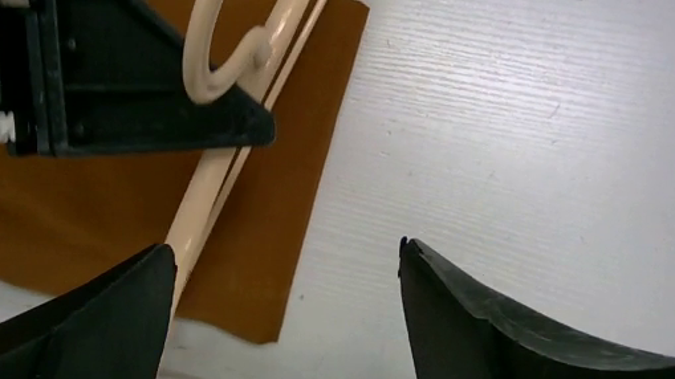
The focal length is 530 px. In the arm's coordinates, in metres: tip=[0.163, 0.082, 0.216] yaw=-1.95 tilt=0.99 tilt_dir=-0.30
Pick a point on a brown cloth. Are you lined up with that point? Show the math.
Brown cloth: pixel (39, 223)
Going straight down, the gripper lands at: (331, 247)
Gap right in the image ≈ -0.194 m
Gap up in the image ≈ 0.017 m
Image right, in the arm's axes = (cos(yaw), sin(yaw)) = (cos(-1.95), sin(-1.95)) = (-0.370, -0.929)
Image up, in the arm's axes = (-sin(yaw), cos(yaw)) = (0.929, -0.370)
Move = gap right × image right + gap up × image up = -0.194 × (-0.370, -0.929) + 0.017 × (0.929, -0.370) = (0.088, 0.174) m
Goal = tip + move = (0.163, 0.082) + (0.088, 0.174) = (0.251, 0.256) m
Length of the move = √(0.088² + 0.174²) = 0.195 m
Lined up (within 0.02 m)? 0.195 ≥ 0.02, so no
